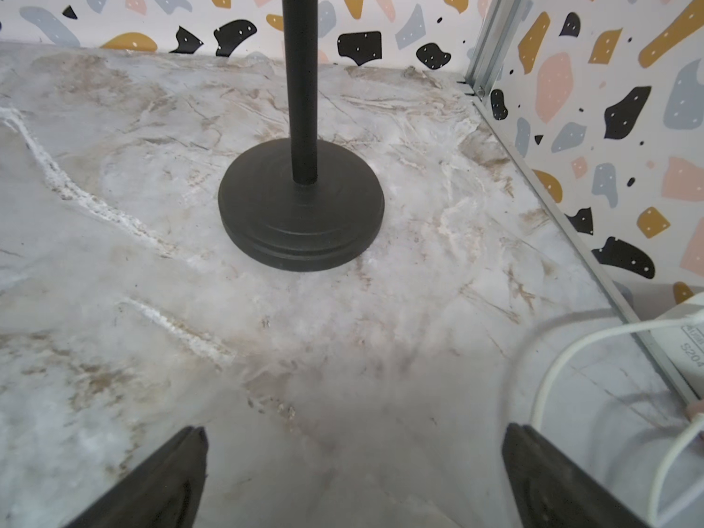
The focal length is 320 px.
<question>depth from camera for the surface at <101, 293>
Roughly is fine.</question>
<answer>roughly 0.17m</answer>
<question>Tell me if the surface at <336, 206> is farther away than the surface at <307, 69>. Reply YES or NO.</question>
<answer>YES</answer>
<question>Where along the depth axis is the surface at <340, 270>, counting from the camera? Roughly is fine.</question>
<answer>roughly 0.20m</answer>
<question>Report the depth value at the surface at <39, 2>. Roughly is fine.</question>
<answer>roughly 0.31m</answer>
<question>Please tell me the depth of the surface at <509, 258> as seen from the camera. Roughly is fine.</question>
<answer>roughly 0.22m</answer>
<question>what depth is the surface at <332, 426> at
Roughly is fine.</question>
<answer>roughly 0.15m</answer>
